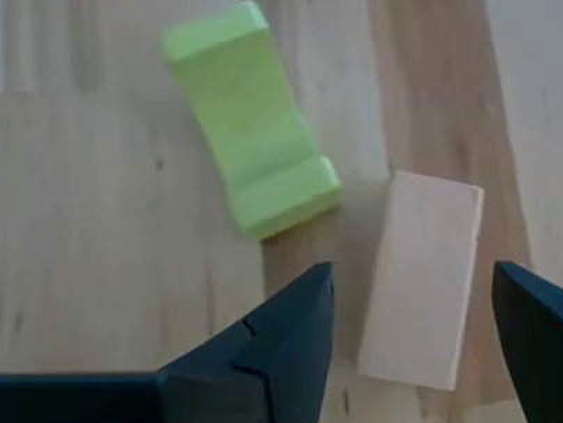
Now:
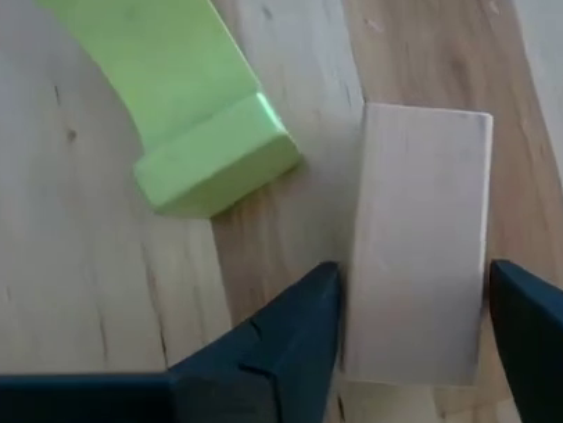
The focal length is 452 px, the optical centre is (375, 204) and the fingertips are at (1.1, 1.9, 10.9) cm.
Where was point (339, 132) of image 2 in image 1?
[368, 187]
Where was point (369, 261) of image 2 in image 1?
[386, 287]
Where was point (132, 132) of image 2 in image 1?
[213, 168]
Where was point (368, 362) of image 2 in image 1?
[379, 360]
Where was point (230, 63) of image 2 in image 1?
[296, 129]
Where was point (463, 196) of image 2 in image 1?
[457, 245]
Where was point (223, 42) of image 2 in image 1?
[294, 113]
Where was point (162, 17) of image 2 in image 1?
[253, 91]
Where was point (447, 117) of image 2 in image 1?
[450, 187]
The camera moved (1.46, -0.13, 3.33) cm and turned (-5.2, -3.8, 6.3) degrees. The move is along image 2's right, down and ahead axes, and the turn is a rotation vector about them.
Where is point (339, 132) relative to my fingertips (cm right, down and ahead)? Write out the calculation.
In image 1: (368, 187)
Lens distortion: small
Without the rotation = (368, 187) rotated by (5.2, 3.8, -6.3) degrees = (394, 145)
Parallax in x = 394 - 339 = 55 px
Pixels from centre = 394 - 375 = 19 px
Depth = (focal length * move right - pixels from centre * move ahead) / parallax = (452 * 1.46 - 19 * 3.33) / 55 = (659.92 - 63.27) / 55 = 596.65 / 55 = 10.8 cm
Right of the camera = (x - centre x) * depth / focal length = (339 - 375) * 10.8 / 452 = -0.9 cm
Down from the camera = (y - centre y) * depth / focal length = (132 - 204) * 10.8 / 452 = -1.7 cm
Offset = (right, down, depth) - fingertips = (-0.9, -1.7, 10.8) - (1.1, 1.9, 10.9) = (-2.0, -3.6, -0.1) cm
Between the fingers? no
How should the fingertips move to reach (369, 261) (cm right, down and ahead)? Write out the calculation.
In image 1: (386, 287)
Lens distortion: small
Without the rotation = (386, 287) rotated by (5.2, 3.8, -6.3) degrees = (422, 242)
Parallax in x = 422 - 369 = 53 px
Pixels from centre = 422 - 375 = 47 px
Depth = (focal length * move right - pixels from centre * move ahead) / parallax = (452 * 1.46 - 47 * 3.33) / 53 = (659.92 - 156.51) / 53 = 503.41 / 53 = 9.5 cm
Right of the camera = (x - centre x) * depth / focal length = (369 - 375) * 9.5 / 452 = -0.1 cm
Down from the camera = (y - centre y) * depth / focal length = (261 - 204) * 9.5 / 452 = 1.2 cm
Offset = (right, down, depth) - fingertips = (-0.1, 1.2, 9.5) - (1.1, 1.9, 10.9) = (-1.2, -0.7, -1.4) cm
Between the fingers? maybe
